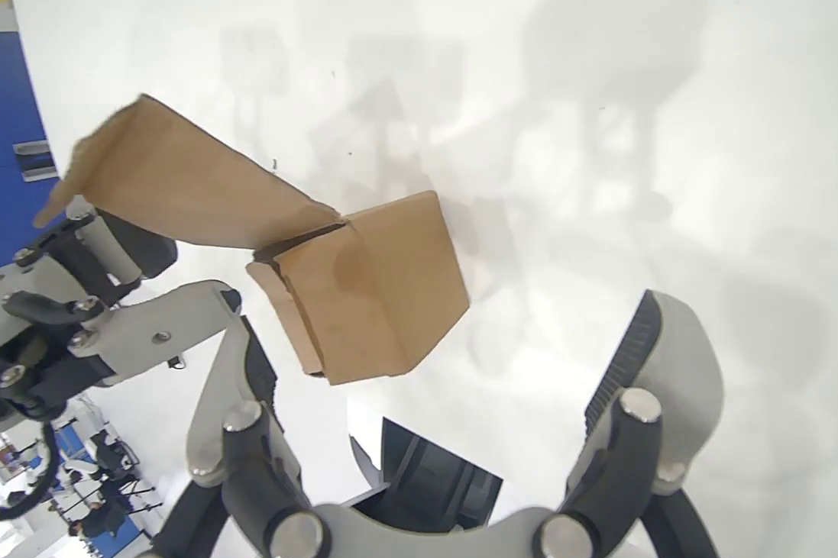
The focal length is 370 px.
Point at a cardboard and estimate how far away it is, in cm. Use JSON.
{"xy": [366, 290], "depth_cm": 17.2}
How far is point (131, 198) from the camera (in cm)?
12.2
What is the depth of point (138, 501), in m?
4.75
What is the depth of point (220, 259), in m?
0.36
